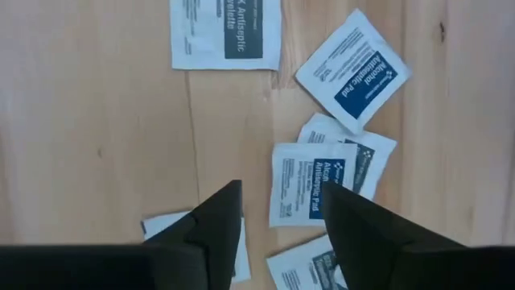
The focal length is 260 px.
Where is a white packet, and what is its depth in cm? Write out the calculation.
Pixel: (352, 73)
Opposite edges: (324, 106), (385, 41)
Span in the image = √((385 − 324)² + (106 − 41)²) = 89 px
Actual span ≈ 5.0 cm
Distance = focal length × actual span ÷ span in the image = 260 × 5.0 ÷ 89 = 14.6 cm
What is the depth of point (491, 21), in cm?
15.1
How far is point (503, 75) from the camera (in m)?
0.158
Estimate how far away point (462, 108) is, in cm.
15.7
